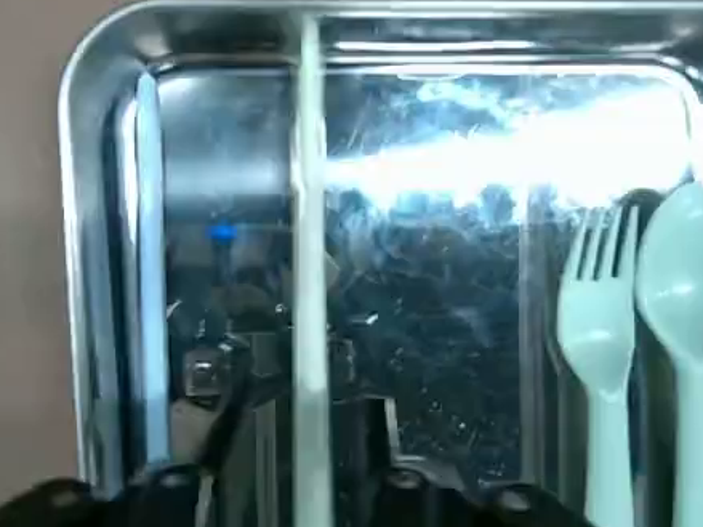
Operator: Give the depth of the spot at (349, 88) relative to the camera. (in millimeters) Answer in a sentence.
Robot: The spot at (349, 88) is at a depth of 178 millimeters.
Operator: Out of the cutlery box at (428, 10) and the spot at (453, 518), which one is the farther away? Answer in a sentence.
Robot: Between the cutlery box at (428, 10) and the spot at (453, 518), the one lying at greater depth is the cutlery box at (428, 10).
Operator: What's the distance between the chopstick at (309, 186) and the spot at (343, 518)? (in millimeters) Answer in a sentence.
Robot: The chopstick at (309, 186) and the spot at (343, 518) sit about 91 millimeters from each other.
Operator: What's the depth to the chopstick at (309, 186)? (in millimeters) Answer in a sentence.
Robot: The camera sees the chopstick at (309, 186) at a depth of 173 millimeters.
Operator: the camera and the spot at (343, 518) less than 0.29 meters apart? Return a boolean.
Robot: true
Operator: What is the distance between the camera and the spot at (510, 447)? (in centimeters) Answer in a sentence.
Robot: In this image, the depth of the spot at (510, 447) is roughly 19.1 centimeters.
